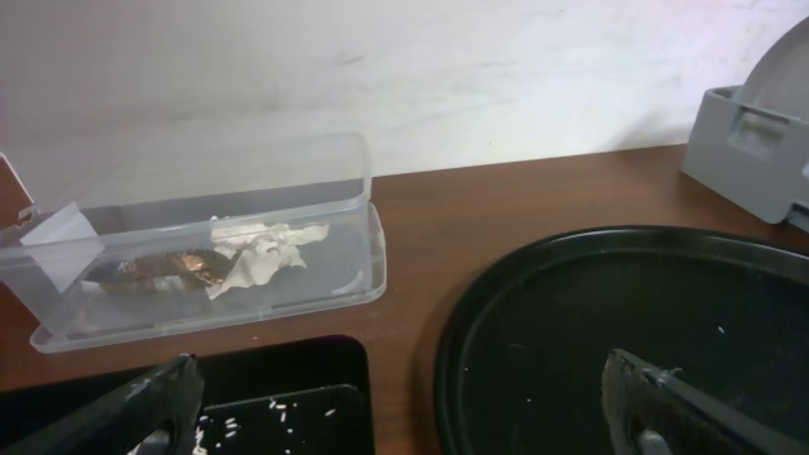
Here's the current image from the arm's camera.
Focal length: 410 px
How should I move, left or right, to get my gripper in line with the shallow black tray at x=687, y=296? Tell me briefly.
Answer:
Right for the shallow black tray at x=687, y=296.
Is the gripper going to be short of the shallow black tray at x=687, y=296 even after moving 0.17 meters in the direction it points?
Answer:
Yes.
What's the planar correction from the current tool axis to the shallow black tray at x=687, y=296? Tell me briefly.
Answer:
Move the gripper 0.237 meters right and 0.129 meters down.
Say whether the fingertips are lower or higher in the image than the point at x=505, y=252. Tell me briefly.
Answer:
In the image, the fingertips appear lower than the point at x=505, y=252.
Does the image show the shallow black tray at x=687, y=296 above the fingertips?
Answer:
Yes.
